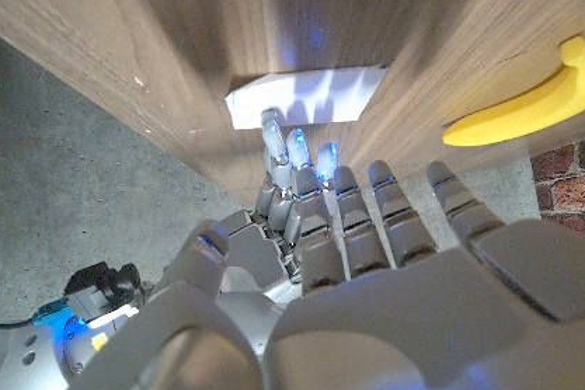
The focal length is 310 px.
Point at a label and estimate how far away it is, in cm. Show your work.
Position in the image: (303, 97)
Endpoints: (226, 104), (375, 92)
Span in the image = √((375 − 226)² + (104 − 92)²) = 149 px
Physical span ≈ 11.2 cm
Distance from the camera = focal length × physical span ÷ span in the image = 310 × 11.2 ÷ 149 = 23.3 cm
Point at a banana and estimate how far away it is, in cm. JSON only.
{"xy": [533, 104], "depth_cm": 27.6}
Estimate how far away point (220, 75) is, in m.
0.184
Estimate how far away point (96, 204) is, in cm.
81.8
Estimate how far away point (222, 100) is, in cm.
21.5
